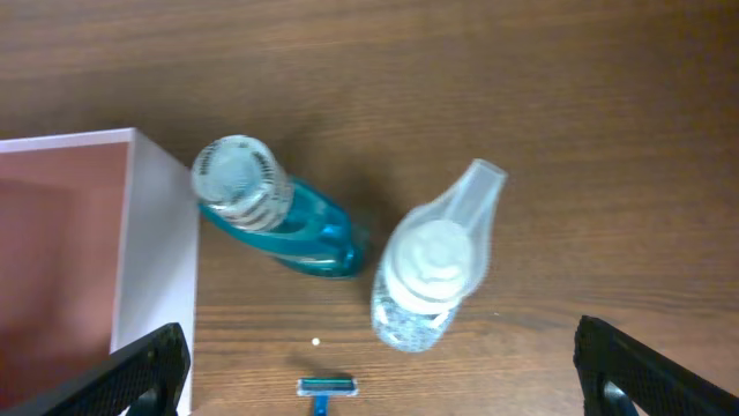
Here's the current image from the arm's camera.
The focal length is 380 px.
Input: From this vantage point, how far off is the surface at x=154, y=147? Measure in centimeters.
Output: 26.2
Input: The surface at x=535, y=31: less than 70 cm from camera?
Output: Yes.
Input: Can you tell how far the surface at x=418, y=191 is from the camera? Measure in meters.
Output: 0.316
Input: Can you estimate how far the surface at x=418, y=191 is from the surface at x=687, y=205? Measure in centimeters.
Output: 21.7
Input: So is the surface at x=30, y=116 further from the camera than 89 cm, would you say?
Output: No.
